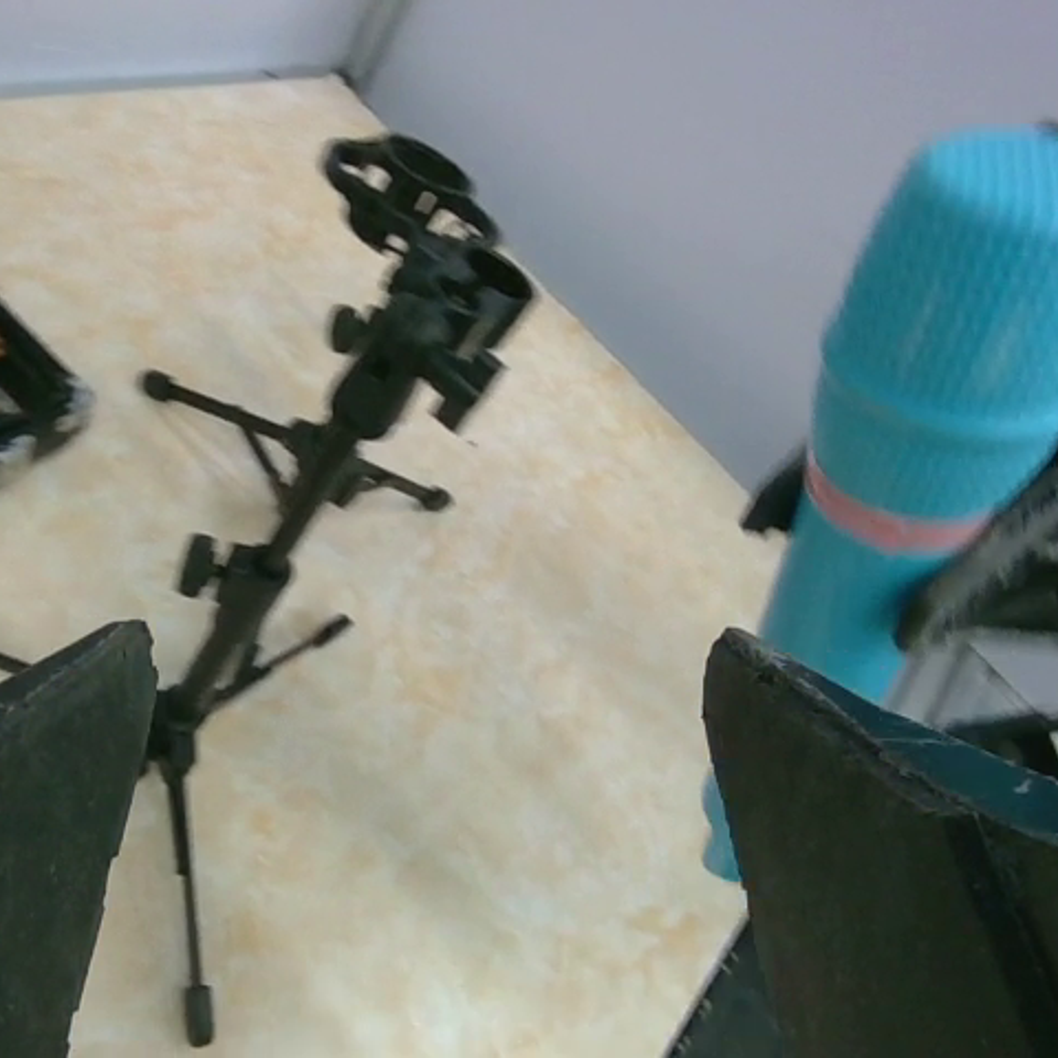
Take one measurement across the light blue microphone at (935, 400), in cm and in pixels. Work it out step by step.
Real size ≈ 4.2 cm
Opposite edges: (823, 351), (1051, 451)
Apparent size = √((1051 − 823)² + (451 − 351)²) = 249 px
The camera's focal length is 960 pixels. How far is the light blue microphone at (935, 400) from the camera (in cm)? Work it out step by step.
Distance = focal length × real size ÷ apparent size = 960 × 4.2 ÷ 249 = 16.2 cm
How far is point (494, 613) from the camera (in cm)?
57.7
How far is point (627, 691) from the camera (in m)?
0.588
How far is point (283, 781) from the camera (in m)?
0.451
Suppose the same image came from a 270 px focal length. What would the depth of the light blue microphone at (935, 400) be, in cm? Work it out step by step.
Distance = focal length × real size ÷ apparent size = 270 × 4.2 ÷ 249 = 4.6 cm
